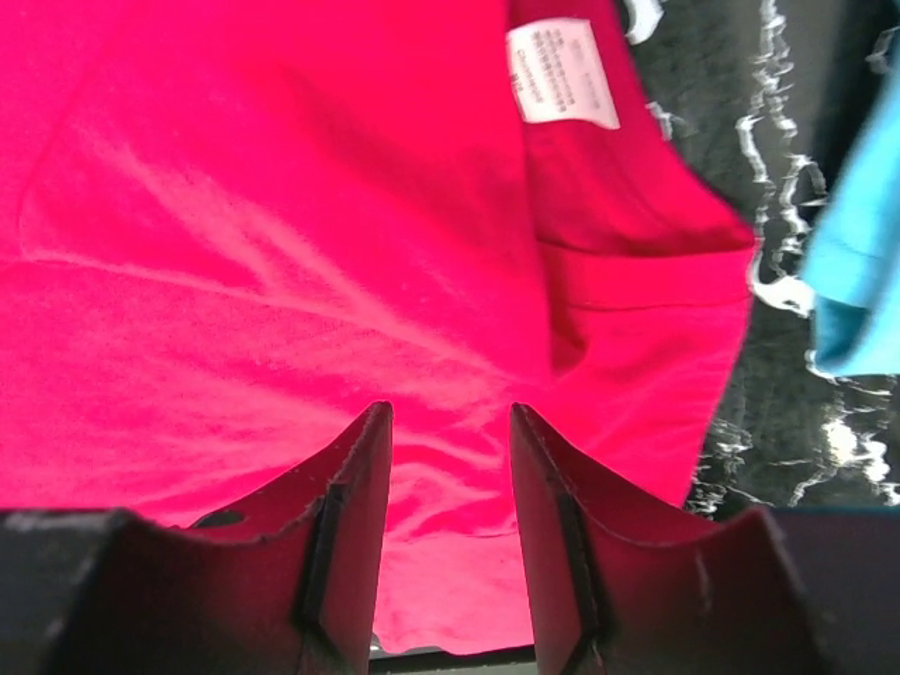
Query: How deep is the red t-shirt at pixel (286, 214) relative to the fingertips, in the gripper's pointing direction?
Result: 5.9 cm from the fingertips.
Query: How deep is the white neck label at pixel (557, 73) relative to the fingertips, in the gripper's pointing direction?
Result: 6.1 cm from the fingertips.
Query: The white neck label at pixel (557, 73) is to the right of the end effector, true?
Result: Yes
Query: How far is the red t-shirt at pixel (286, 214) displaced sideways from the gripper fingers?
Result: Approximately 5.0 cm to the left.
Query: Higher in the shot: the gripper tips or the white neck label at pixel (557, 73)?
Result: In the shot, the white neck label at pixel (557, 73) appears higher than the gripper tips.
